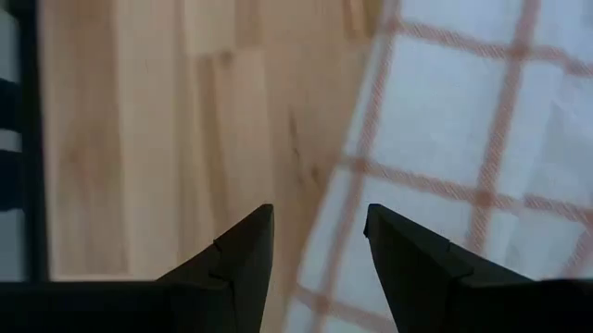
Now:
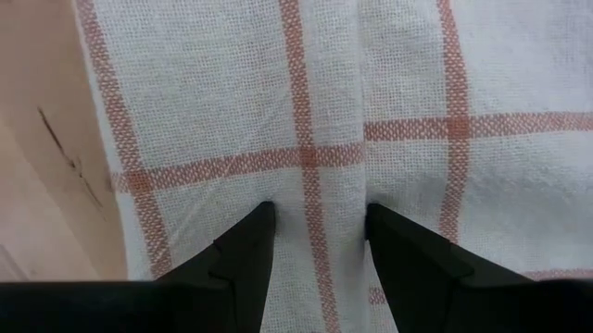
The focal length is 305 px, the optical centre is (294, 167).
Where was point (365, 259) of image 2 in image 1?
hidden
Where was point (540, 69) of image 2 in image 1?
out of view
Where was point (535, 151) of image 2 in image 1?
out of view
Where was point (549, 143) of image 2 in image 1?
out of view
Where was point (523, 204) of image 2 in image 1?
out of view
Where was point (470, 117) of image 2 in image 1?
out of view
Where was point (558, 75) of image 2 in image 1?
out of view
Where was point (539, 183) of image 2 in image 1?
out of view
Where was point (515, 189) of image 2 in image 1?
out of view
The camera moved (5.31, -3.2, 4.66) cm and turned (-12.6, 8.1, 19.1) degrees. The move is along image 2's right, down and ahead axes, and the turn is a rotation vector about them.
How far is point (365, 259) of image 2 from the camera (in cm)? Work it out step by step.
In image 1: hidden, so can't triangulate
Estimated depth ≈ 11.1 cm
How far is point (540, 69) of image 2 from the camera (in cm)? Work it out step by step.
In image 1: out of view, so can't triangulate
Estimated depth ≈ 10.0 cm
